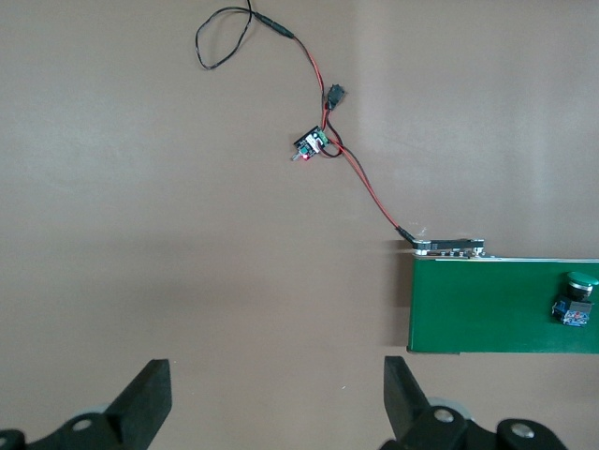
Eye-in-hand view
depth to the green-capped button at pixel (573, 298) (centimetres) ... 55.2
depth at the small board at pixel (313, 145) (centimetres) ... 58.7
line length the small board at pixel (313, 145) to the green-capped button at pixel (573, 298) (centimetres) ... 46.8
the surface at (120, 432) ↔ the surface at (342, 206) distance (centimetres) ... 52.5
which farther the surface at (120, 432) vs the surface at (472, 258) ... surface at (472, 258)
farther from camera (the surface at (170, 158) vs the surface at (160, 379)) ... surface at (170, 158)
